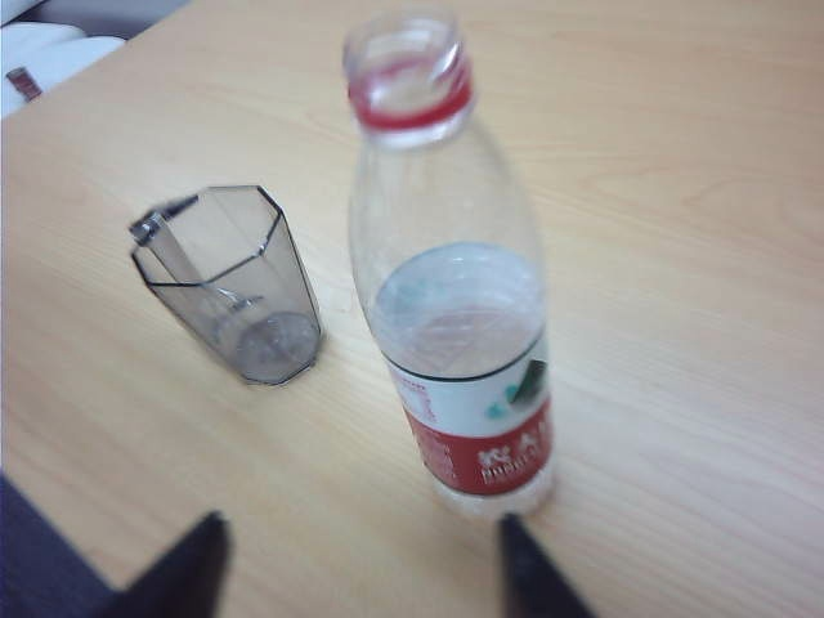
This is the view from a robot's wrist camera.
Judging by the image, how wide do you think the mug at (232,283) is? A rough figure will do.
0.07 m
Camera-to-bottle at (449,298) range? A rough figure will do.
0.17 m
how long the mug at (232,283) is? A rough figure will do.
0.12 m
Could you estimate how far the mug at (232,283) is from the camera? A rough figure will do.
0.29 m
